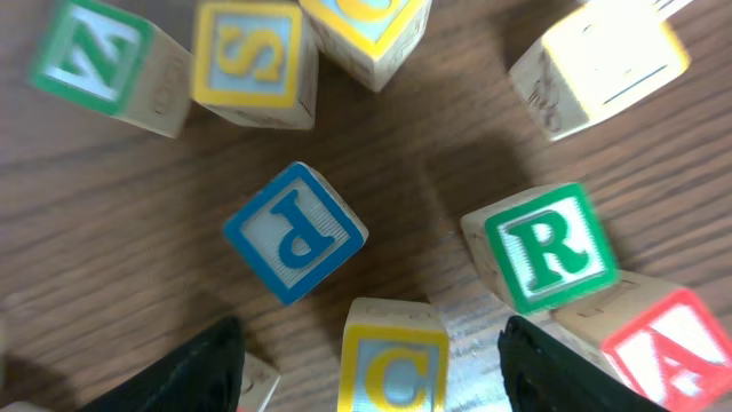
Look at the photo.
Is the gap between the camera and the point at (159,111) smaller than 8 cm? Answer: No.
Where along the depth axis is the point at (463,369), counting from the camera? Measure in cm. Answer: Close to 13.1 cm.
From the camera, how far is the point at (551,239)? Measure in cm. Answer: The depth is 10.1 cm.
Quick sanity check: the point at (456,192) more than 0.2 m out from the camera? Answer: No.
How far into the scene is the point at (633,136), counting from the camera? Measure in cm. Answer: 13.1 cm, roughly.
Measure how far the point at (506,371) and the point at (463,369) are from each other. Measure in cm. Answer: 4.1 cm or so.
